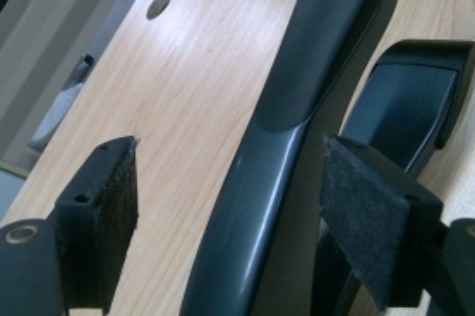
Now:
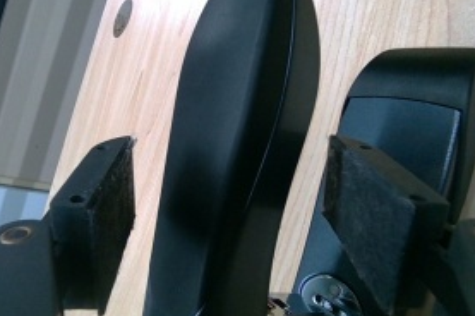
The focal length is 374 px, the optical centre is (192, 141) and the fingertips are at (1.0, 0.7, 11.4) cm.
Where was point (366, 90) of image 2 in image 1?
[389, 59]
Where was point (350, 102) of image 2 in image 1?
[376, 69]
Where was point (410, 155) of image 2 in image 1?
[412, 111]
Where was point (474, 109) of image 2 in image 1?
[465, 74]
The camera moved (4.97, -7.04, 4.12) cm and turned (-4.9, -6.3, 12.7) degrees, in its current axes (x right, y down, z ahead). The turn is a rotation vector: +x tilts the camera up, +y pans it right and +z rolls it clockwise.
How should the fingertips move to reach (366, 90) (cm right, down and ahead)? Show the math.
Same point in image 1: (389, 59)
Lens distortion: small
Corrected for the turn = (389, 59) rotated by (4.9, 6.3, -12.7) degrees = (422, -32)
Disparity in y = -32 - 90 = -122 px
Pixels from centre = -32 - 141 = -173 px
Depth = (focal length * move down - pixels from centre * move ahead) / disparity = (374 * (-7.04) - (-173) * 4.12) / (-122) = (-2632.96 - (-712.76)) / (-122) = -1920.2 / (-122) = 15.7 cm
Right of the camera = (x - centre x) * depth / focal length = (366 - 192) * 15.7 / 374 = 7.3 cm
Down from the camera = (y - centre y) * depth / focal length = (90 - 141) * 15.7 / 374 = -2.1 cm
From the fingertips = (right, down, depth) - fingertips = (7.3, -2.1, 15.7) - (1.0, 0.7, 11.4) = (6.3, -2.8, 4.3) cm
Would the fingertips close on that exact spot? no
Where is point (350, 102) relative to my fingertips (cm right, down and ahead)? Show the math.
Same point in image 1: (376, 69)
Lens distortion: small
Corrected for the turn = (376, 69) rotated by (4.9, 6.3, -12.7) degrees = (409, -18)
Disparity in y = -18 - 102 = -120 px
Pixels from centre = -18 - 141 = -159 px
Depth = (focal length * move down - pixels from centre * move ahead) / disparity = (374 * (-7.04) - (-159) * 4.12) / (-120) = (-2632.96 - (-655.08)) / (-120) = -1977.88 / (-120) = 16.5 cm
Right of the camera = (x - centre x) * depth / focal length = (350 - 192) * 16.5 / 374 = 7.0 cm
Down from the camera = (y - centre y) * depth / focal length = (102 - 141) * 16.5 / 374 = -1.7 cm
From the fingertips = (right, down, depth) - fingertips = (7.0, -1.7, 16.5) - (1.0, 0.7, 11.4) = (6.0, -2.4, 5.1) cm
Would the fingertips close on that exact spot? no
